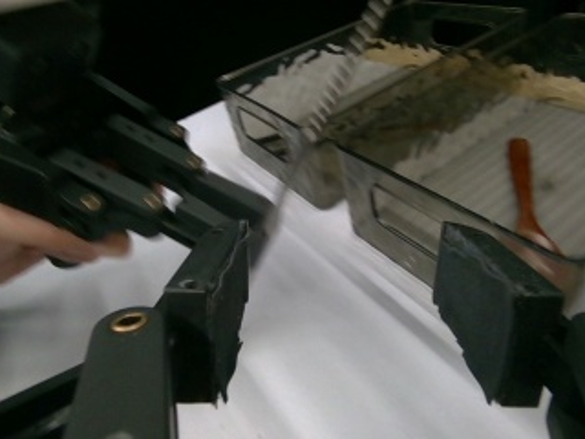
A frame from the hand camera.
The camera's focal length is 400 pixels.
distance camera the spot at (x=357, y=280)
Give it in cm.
26.0 cm.
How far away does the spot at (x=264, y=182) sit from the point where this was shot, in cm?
37.1 cm.
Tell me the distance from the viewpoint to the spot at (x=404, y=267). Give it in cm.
25.5 cm.
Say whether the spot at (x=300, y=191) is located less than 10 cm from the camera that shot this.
No.
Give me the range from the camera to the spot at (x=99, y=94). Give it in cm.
18.8 cm.
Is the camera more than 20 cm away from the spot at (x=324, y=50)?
Yes.
